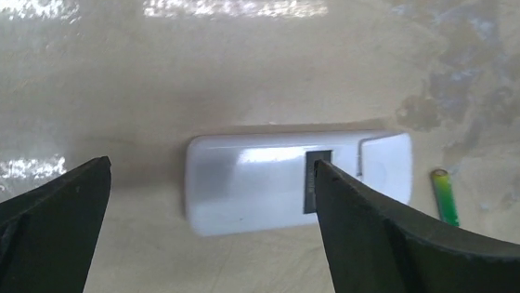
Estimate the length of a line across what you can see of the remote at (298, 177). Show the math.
Actual span ~ 5.3 cm
Opposite edges: (297, 133), (300, 225)
Apparent span = sqrt((300 - 297)**2 + (225 - 133)**2) = 92 px
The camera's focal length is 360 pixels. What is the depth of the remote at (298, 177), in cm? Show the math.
Distance = focal length * actual span / apparent span = 360 * 5.3 / 92 = 20.7 cm
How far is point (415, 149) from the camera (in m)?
0.245
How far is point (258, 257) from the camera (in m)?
0.223
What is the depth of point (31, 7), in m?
0.173
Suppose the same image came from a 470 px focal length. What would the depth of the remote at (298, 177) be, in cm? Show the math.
Distance = focal length * actual span / apparent span = 470 * 5.3 / 92 = 27.1 cm
